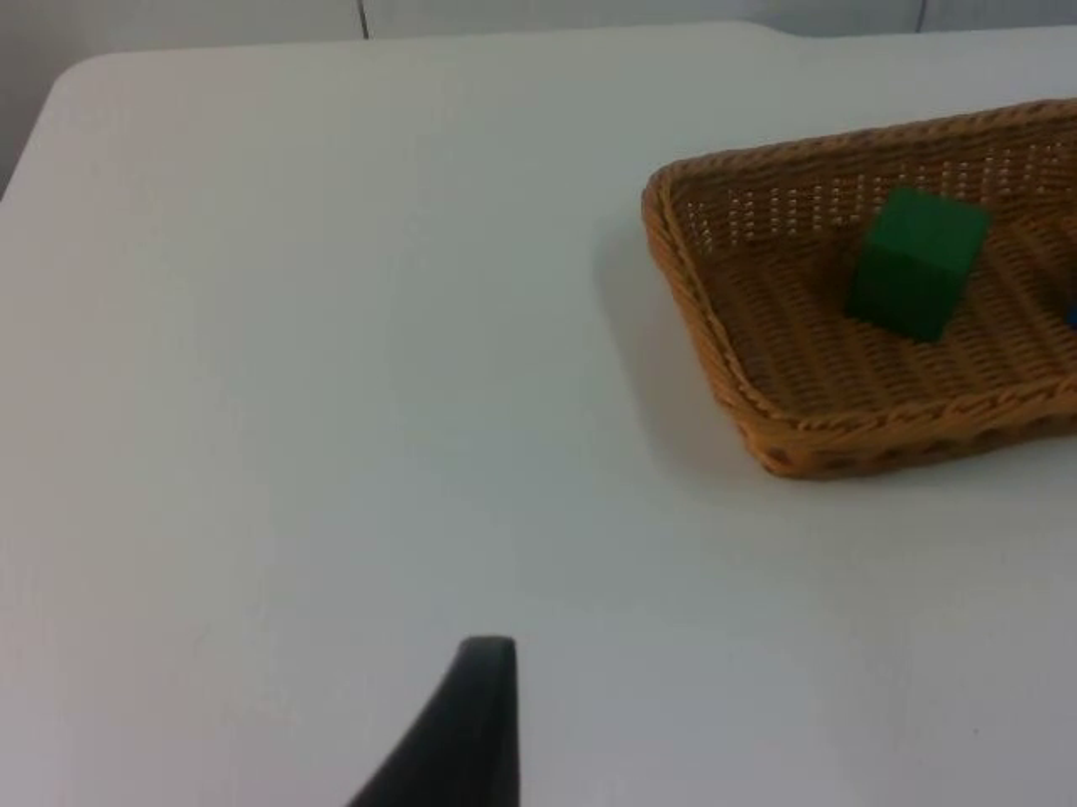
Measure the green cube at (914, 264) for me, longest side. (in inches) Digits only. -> 2.7
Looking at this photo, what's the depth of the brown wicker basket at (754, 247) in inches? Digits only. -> 22.0
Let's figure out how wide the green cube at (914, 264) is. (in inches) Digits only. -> 1.9
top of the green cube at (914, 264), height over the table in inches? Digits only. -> 2.5
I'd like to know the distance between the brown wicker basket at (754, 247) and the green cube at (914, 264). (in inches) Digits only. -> 3.7
